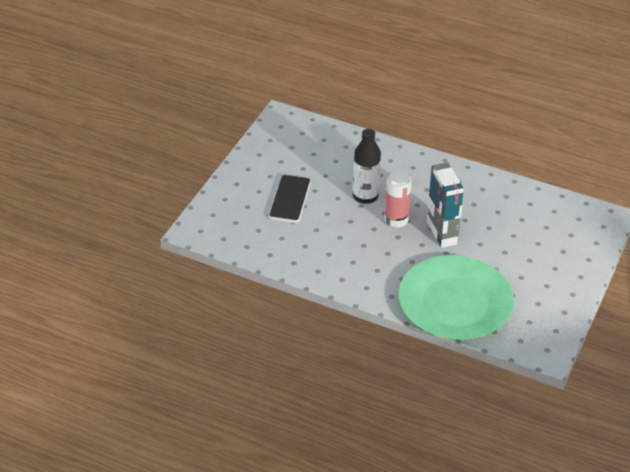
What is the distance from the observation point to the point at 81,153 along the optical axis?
4.08 m

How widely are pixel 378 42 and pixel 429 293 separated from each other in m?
1.85

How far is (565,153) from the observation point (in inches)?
161.38

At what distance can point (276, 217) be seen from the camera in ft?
9.78

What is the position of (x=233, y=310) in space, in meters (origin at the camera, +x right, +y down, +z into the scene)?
(-0.221, 0.202, 3.623)

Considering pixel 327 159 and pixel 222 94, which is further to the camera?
pixel 222 94

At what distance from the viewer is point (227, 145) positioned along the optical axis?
4116 mm

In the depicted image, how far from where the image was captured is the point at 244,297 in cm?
365.7

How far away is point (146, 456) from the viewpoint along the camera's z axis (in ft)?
10.74

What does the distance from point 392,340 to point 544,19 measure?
62.42 inches

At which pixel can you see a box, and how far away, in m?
[444, 204], 2.844 m

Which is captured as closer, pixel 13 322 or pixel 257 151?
pixel 257 151

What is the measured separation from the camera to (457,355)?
3.52m

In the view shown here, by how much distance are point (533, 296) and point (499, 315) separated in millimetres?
107

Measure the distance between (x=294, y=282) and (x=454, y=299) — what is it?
343 mm

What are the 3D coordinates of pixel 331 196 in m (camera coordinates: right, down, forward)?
(0.037, -0.091, 3.045)

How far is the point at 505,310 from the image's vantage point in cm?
277.4

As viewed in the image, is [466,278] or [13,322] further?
[13,322]

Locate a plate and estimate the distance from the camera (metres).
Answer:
[456,296], 2.817 metres
